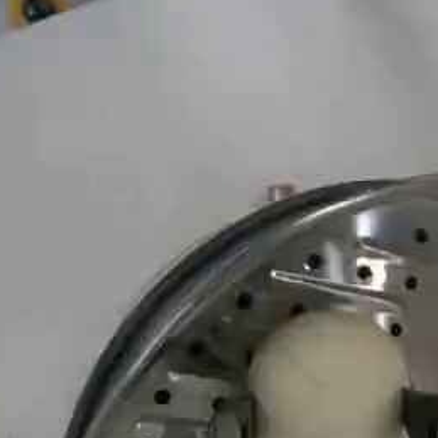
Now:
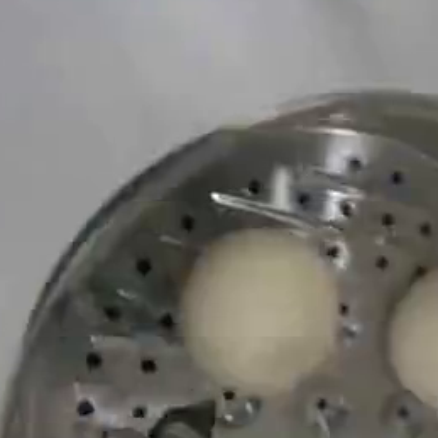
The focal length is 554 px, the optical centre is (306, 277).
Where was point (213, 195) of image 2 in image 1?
[271, 272]
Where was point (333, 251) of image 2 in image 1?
[397, 328]
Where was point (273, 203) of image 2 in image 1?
[332, 278]
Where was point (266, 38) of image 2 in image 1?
[316, 95]
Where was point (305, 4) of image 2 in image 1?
[355, 59]
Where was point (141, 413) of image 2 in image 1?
out of view
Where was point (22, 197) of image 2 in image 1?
[69, 262]
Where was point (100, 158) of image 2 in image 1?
[148, 221]
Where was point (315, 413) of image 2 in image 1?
out of view
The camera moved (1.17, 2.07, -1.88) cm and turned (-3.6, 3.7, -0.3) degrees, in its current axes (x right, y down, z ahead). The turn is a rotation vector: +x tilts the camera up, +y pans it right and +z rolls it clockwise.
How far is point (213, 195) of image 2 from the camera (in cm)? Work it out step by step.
In image 1: (271, 272)
Lens distortion: small
Corrected for the turn = (271, 272) rotated by (3.6, -3.7, 0.3) degrees = (235, 237)
Disparity in y = 237 - 195 = 42 px
Pixels from centre = 237 - 277 = -40 px
Depth = (focal length · move down - pixels from centre · move ahead) / disparity = (554 · 2.07 - (-40) · (-1.88)) / 42 = (1146.78 - 75.2) / 42 = 1071.58 / 42 = 25.5 cm
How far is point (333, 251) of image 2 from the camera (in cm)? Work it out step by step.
In image 1: (397, 328)
Lens distortion: small
Corrected for the turn = (397, 328) rotated by (3.6, -3.7, 0.3) degrees = (360, 293)
Disparity in y = 293 - 251 = 42 px
Pixels from centre = 293 - 277 = 16 px
Depth = (focal length · move down - pixels from centre · move ahead) / disparity = (554 · 2.07 - 16 · (-1.88)) / 42 = (1146.78 - (-30.08)) / 42 = 1176.86 / 42 = 28.0 cm
